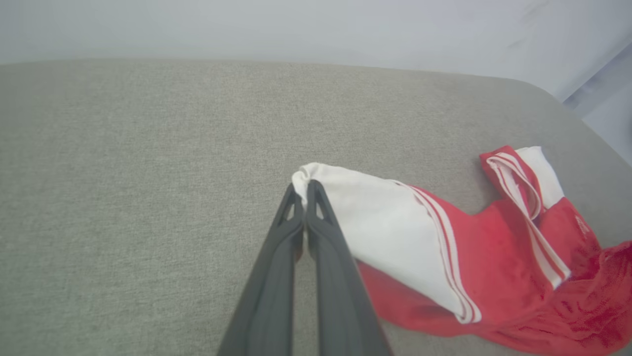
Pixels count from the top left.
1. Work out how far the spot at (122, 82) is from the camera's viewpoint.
Approximately 28.6 cm.
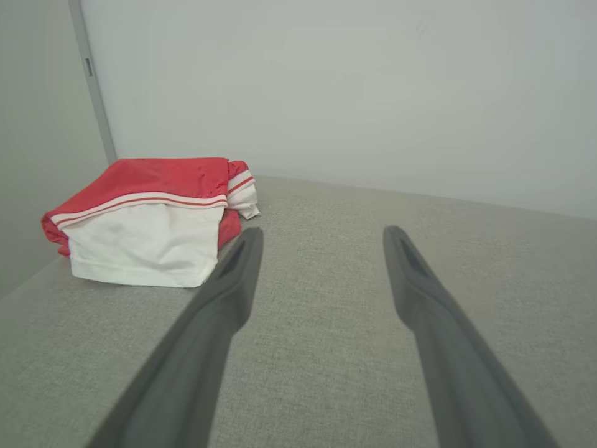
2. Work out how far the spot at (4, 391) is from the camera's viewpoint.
Approximately 22.7 cm.
